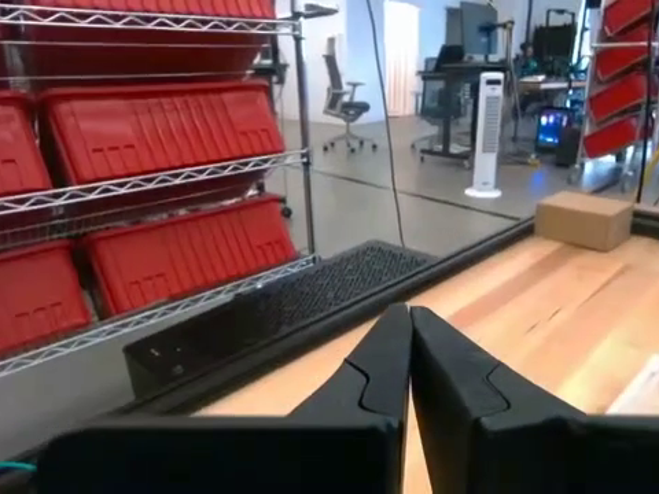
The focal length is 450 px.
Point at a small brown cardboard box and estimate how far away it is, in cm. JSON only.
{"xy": [584, 220], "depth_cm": 61.7}
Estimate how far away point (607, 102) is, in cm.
381.9
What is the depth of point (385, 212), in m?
3.41
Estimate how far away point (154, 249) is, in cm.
114.6
